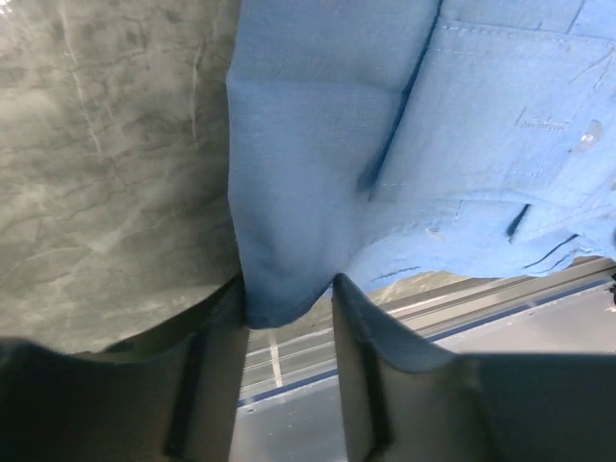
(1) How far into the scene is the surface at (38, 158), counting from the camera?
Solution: 88 mm.
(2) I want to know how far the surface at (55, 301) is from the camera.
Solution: 125 mm.
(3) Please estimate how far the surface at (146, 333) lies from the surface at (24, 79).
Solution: 58 mm.
